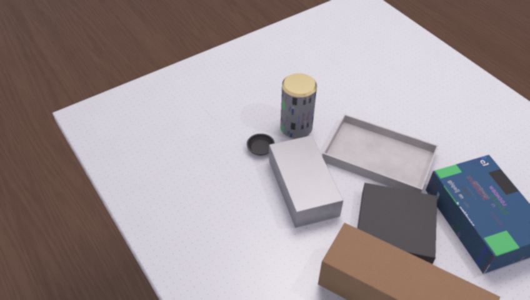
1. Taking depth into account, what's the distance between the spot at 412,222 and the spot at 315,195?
6.6 inches
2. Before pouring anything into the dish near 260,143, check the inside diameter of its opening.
1.9 inches
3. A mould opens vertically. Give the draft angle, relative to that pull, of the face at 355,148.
90 deg
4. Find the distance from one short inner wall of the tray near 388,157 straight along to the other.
7.4 inches
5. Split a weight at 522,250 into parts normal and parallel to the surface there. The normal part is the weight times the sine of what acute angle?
0 deg
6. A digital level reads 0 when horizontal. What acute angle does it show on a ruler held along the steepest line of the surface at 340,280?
90 deg
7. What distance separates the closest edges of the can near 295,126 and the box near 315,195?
1.4 inches
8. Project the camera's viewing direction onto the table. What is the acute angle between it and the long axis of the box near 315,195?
17 deg
